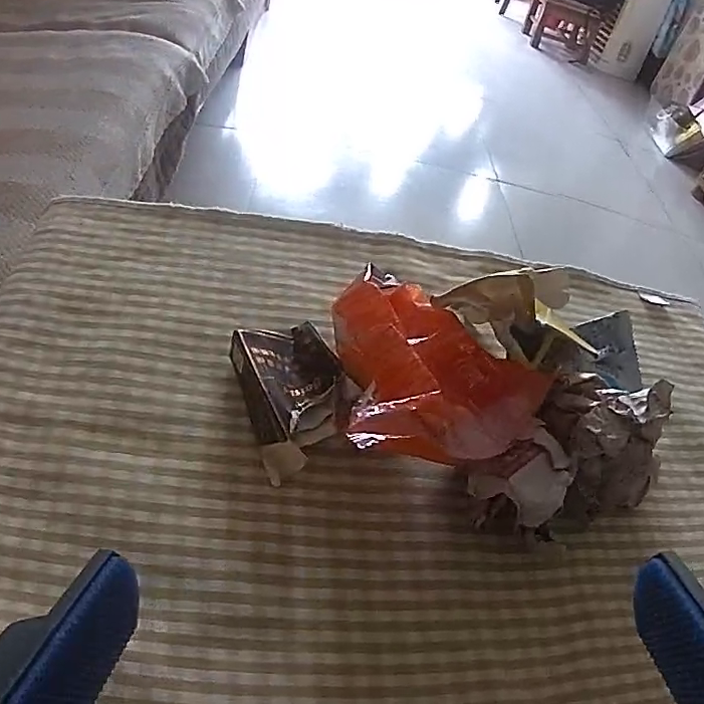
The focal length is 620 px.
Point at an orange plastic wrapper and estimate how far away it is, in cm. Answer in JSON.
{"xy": [445, 403], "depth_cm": 25.4}
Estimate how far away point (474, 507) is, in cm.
28.9
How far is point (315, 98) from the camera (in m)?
1.600
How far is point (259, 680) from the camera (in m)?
0.228
